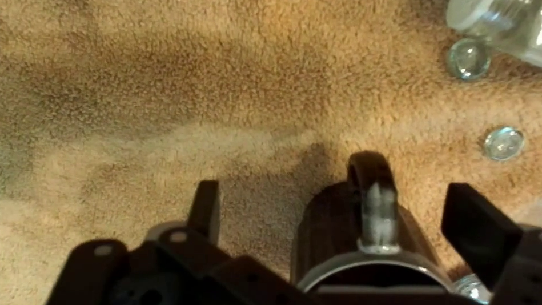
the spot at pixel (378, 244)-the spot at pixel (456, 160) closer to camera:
The spot at pixel (378, 244).
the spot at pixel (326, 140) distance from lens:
9.0 inches.
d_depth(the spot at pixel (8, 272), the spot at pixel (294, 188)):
1.7 inches.
